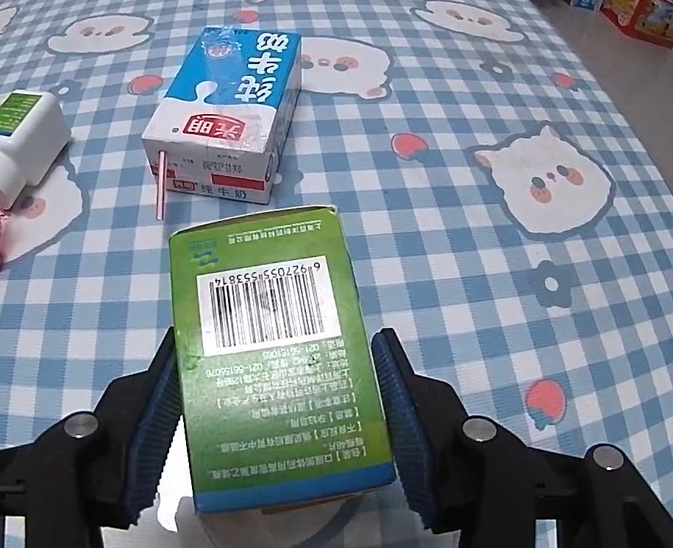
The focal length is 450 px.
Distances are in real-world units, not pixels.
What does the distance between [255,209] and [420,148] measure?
11.1 cm

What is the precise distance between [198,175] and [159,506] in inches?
6.33

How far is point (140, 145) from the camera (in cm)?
25.3

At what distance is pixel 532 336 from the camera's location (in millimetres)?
213

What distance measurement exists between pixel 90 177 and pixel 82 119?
0.059 metres

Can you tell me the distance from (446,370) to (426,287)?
43mm

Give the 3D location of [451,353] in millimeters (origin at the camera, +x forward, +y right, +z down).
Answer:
(206, 54, 37)

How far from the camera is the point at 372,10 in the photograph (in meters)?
0.360

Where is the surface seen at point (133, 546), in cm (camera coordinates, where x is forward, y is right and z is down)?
(14.8, -7.8, 11.4)

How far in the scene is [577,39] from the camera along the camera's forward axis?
4.404ft

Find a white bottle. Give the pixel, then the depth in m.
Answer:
(21,143), 0.202 m

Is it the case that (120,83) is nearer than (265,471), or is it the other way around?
(265,471)

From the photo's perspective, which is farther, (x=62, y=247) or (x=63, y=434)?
(x=62, y=247)

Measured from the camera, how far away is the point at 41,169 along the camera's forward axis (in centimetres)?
22.5

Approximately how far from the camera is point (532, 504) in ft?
0.201

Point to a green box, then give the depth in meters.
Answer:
(275, 339), 0.107 meters

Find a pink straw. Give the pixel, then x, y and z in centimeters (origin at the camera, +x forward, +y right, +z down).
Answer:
(161, 188), at (20.8, -8.5, -4.1)

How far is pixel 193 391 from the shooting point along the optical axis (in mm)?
100

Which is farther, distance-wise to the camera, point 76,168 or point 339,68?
point 339,68

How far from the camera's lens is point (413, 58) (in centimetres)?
32.2
